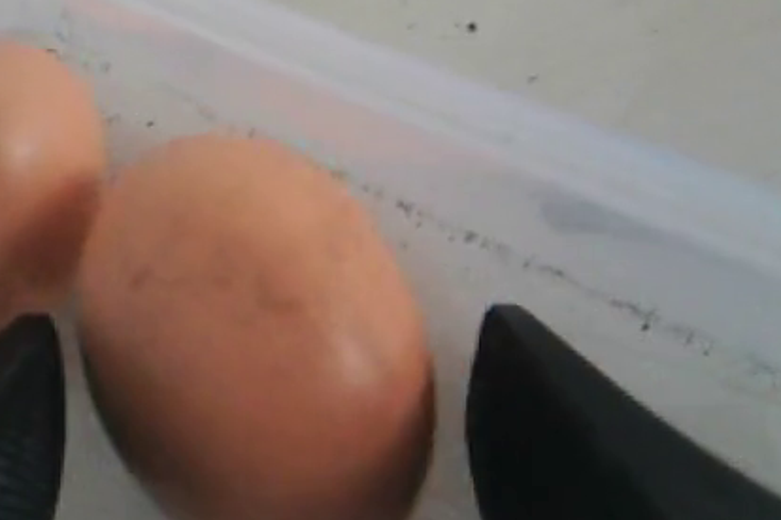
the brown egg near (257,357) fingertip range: 0.022 m.
